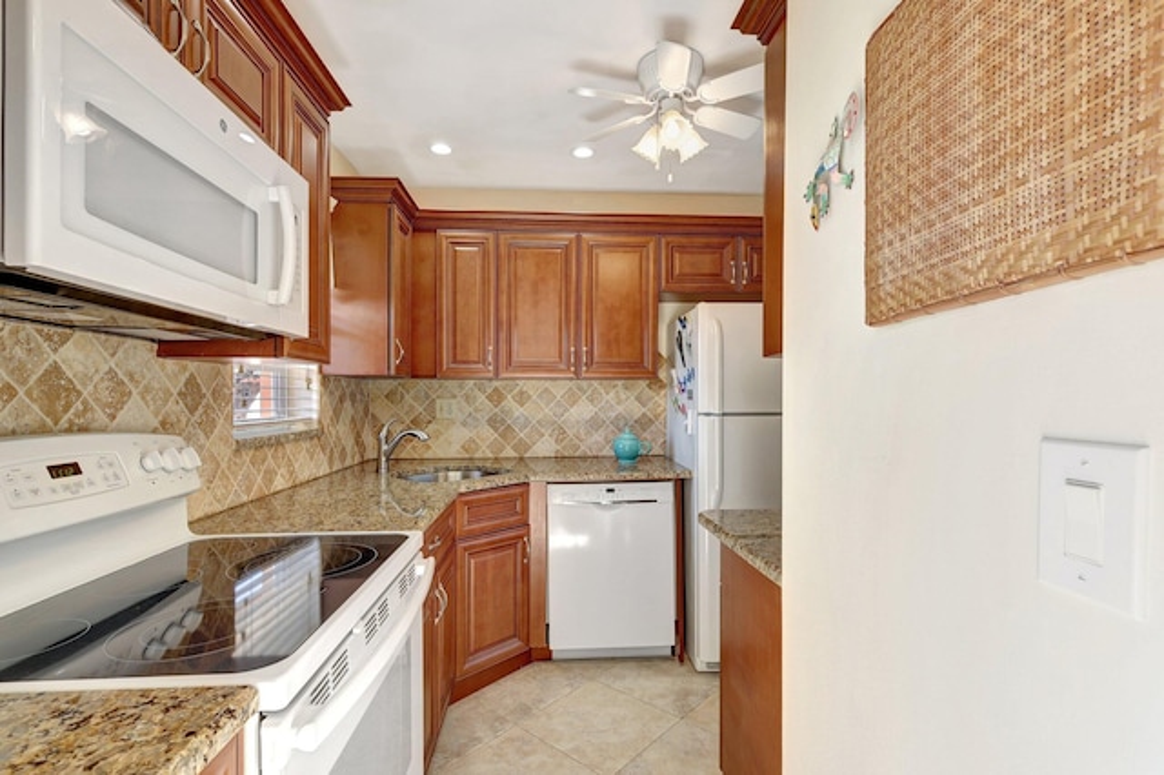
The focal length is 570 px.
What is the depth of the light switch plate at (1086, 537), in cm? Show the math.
Edge pixels: (1097, 440), (1090, 600)
Physical size ≈ 13.1 cm
Size in pixels = √((1097 − 1090)² + (600 − 440)²) = 160 px
Distance from the camera = focal length × physical size ÷ size in pixels = 570 × 13.1 ÷ 160 = 46.7 cm
